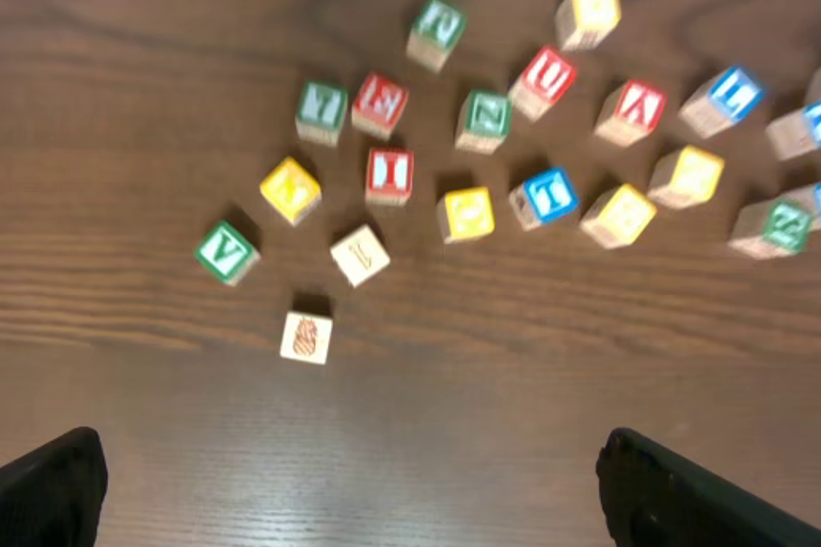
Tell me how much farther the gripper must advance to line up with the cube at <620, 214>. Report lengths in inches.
10.4 in along the approach axis.

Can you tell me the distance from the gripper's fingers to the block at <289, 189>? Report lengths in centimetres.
The gap is 27.0 cm.

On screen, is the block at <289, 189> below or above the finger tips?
The block at <289, 189> appears above the finger tips in the image.

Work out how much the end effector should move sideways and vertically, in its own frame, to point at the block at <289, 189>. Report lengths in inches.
Move the gripper 1.5 in to the left and 1.1 in down.

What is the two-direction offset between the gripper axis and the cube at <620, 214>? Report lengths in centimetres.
To center the cube at <620, 214> on the tool axis, the gripper moves 18.7 cm to the right and 4.5 cm down.

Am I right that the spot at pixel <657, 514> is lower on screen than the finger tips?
Yes.

